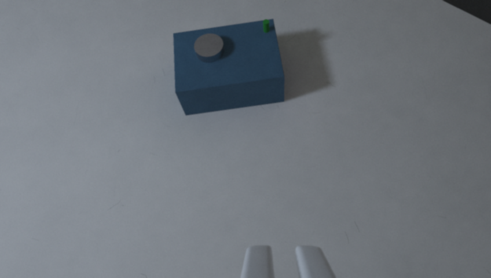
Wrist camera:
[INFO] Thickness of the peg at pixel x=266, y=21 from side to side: 0.006 meters
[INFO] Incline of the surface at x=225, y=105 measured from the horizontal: 90 deg
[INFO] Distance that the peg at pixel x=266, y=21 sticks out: 0.012 meters
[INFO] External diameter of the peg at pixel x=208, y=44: 0.028 meters
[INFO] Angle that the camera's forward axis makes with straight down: 27 deg
